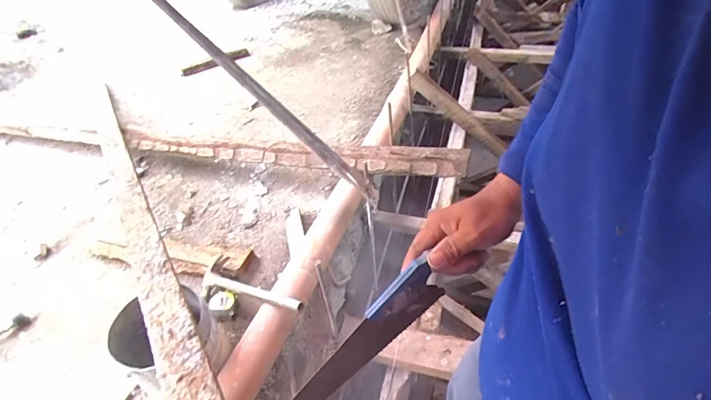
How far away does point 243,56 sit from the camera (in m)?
1.83

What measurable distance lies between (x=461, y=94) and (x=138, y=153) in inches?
50.55

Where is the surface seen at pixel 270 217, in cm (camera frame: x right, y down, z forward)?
(-24.7, 5.0, 114.6)

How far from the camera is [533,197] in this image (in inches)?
11.06

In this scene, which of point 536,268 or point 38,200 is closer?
point 536,268

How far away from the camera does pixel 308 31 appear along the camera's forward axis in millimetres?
2106

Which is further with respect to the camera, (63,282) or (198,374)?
(63,282)

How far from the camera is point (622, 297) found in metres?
0.18

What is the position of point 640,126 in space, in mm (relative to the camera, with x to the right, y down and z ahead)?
(135, -34, 186)

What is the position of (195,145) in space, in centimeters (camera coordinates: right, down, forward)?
(-50.8, -17.1, 124.6)

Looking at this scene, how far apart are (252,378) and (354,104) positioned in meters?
1.11

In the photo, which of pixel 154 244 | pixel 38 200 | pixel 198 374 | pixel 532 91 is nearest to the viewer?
pixel 198 374

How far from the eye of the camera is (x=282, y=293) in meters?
0.83

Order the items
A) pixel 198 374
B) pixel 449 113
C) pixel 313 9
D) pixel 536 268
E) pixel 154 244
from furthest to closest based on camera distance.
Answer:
pixel 313 9 > pixel 449 113 > pixel 154 244 > pixel 198 374 > pixel 536 268

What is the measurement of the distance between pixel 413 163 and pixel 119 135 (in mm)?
873

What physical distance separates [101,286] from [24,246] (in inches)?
11.07

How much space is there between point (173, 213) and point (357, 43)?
4.111 feet

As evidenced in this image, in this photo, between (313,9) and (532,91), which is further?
(313,9)

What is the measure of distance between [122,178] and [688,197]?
1.09 m

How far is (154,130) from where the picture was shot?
53.20 inches

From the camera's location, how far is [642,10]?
0.19 metres

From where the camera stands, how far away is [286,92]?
163.0 centimetres

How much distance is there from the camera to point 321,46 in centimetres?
194.7
